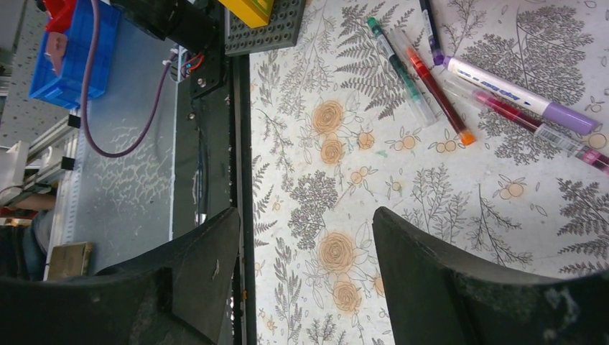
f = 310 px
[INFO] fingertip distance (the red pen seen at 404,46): 0.242 meters
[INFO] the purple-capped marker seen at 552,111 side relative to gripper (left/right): right
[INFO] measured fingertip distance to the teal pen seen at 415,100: 0.193 meters
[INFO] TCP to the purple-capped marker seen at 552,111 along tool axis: 0.101 meters
